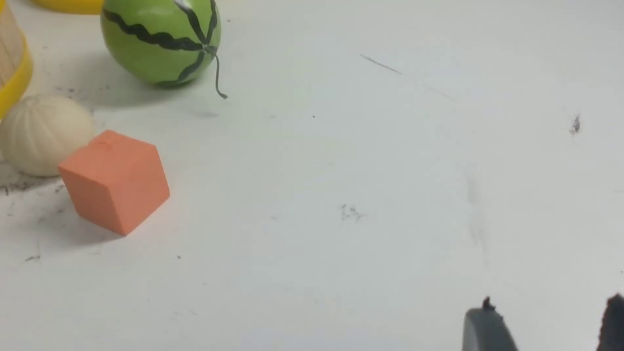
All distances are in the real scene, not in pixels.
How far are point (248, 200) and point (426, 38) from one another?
206 mm

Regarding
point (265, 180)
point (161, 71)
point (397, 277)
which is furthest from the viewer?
point (161, 71)

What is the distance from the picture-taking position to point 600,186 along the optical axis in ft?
1.034

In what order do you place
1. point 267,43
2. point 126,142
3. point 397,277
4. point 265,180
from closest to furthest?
point 397,277, point 126,142, point 265,180, point 267,43

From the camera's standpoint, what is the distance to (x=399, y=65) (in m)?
0.421

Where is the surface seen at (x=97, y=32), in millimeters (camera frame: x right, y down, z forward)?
(-172, -114, 486)

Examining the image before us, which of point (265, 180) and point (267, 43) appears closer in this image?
point (265, 180)

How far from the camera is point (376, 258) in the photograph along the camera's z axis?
0.944 feet

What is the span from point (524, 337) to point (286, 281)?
4.28 inches

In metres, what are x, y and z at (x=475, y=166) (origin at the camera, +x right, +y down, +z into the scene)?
(0.092, -0.005, 0.335)

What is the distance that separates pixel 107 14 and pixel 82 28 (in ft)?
0.433

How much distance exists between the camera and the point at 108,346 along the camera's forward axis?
0.849 feet

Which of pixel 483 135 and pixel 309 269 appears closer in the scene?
pixel 309 269

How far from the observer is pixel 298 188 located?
331mm

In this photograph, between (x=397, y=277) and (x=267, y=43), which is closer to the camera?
(x=397, y=277)

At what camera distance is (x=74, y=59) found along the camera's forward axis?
1.491 ft

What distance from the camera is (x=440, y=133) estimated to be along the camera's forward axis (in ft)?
1.179

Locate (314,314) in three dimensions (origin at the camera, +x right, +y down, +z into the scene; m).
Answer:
(0.001, 0.063, 0.265)

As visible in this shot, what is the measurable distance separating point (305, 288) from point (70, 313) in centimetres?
11.0

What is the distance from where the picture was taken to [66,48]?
468 mm

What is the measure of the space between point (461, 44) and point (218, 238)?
0.242 metres

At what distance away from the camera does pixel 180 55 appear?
1.244 feet

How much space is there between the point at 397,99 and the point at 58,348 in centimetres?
24.7
